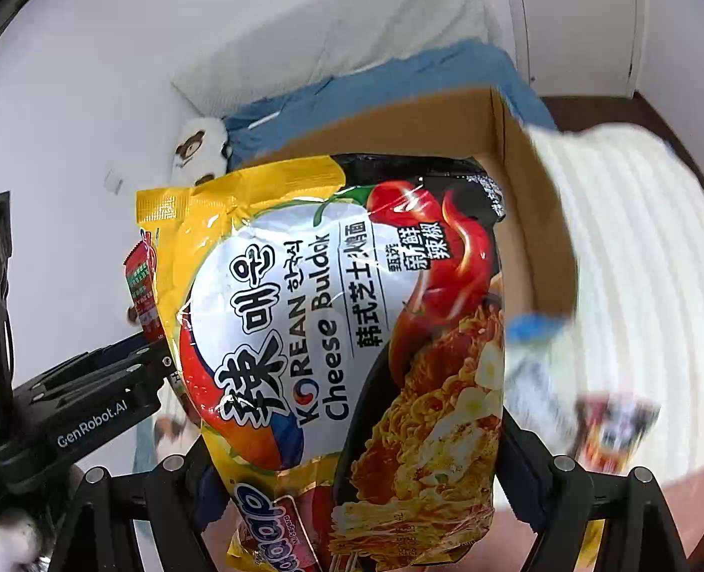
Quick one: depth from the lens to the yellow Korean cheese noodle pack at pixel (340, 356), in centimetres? Looks like 6.8 cm.
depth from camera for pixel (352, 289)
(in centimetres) I'd estimate 6.8 cm.
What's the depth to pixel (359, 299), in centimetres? 6.8 cm or so.
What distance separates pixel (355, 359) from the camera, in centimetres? Around 6.8 cm.
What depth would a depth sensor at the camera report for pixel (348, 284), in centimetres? Approximately 6.8 cm.
